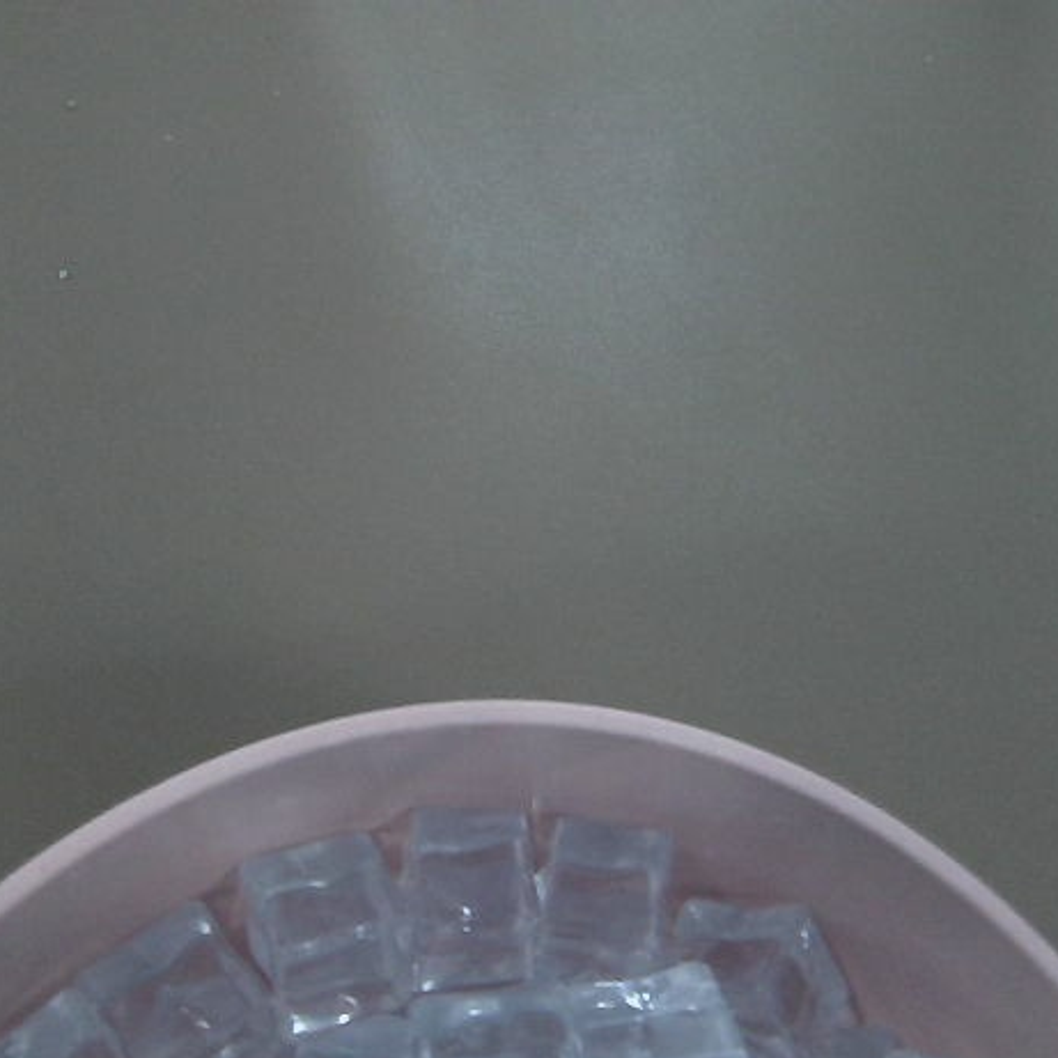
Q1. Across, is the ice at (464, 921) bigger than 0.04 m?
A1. No.

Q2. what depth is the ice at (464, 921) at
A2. About 6.6 in.

